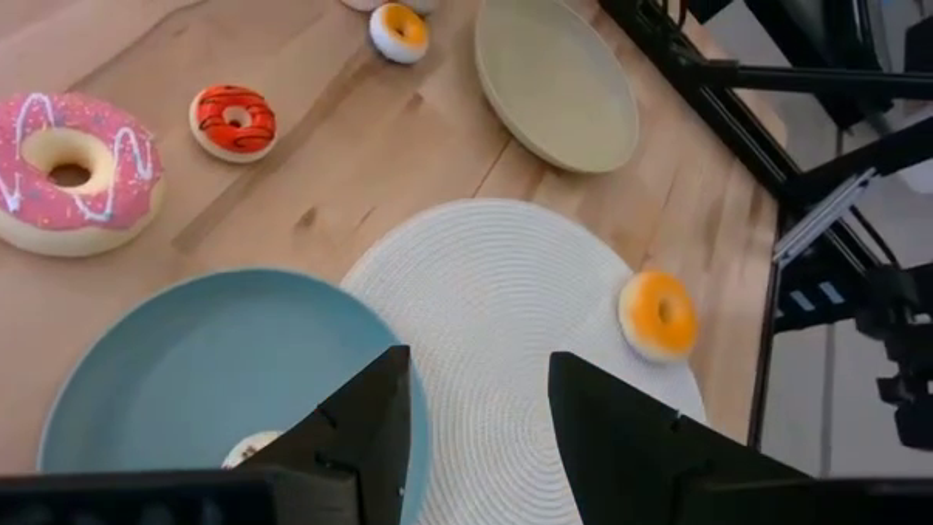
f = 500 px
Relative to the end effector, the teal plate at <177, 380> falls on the left.
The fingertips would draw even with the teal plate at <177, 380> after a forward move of 13.1 cm.
